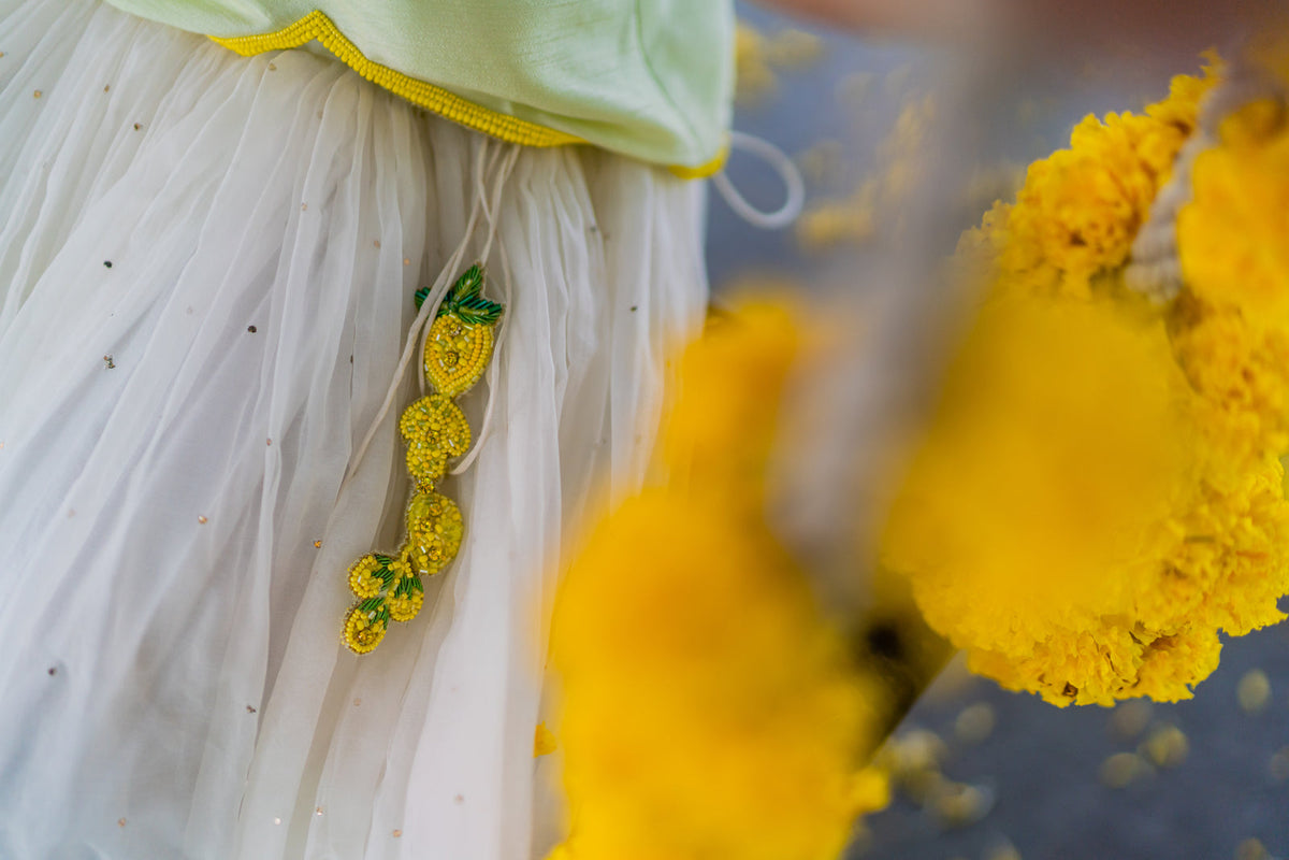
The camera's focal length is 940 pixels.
Longest visible extent of the yellow beaded tassel?
End to end, the yellow beaded tassel spans about 13.5 centimeters.

Give me the width of the yellow beaded trim seen at (421, 90), please.
From the image, the width of the yellow beaded trim seen at (421, 90) is estimated at 0.7 centimeters.

Longest side of the green embroidered leaf detail seen at (465, 298) — how long?
Lengthwise, the green embroidered leaf detail seen at (465, 298) comes in at around 3.0 centimeters.

